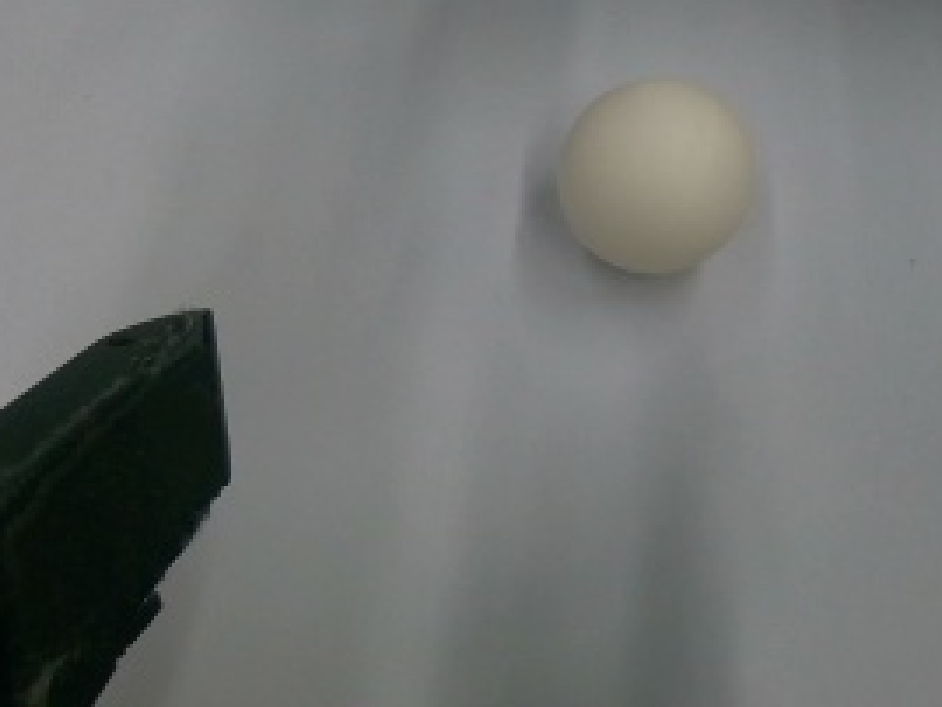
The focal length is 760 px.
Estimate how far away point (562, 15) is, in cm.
20.4
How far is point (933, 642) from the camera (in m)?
0.14
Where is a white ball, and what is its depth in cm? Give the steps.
Position in the image: (660, 155)
Opposite edges: (612, 264), (700, 89)
Size in the image = √((700 - 612)² + (264 - 89)²) = 196 px
Real size ≈ 3.8 cm
Distance from the camera = focal length × real size / size in the image = 760 × 3.8 / 196 = 14.7 cm
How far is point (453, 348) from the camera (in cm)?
16.6
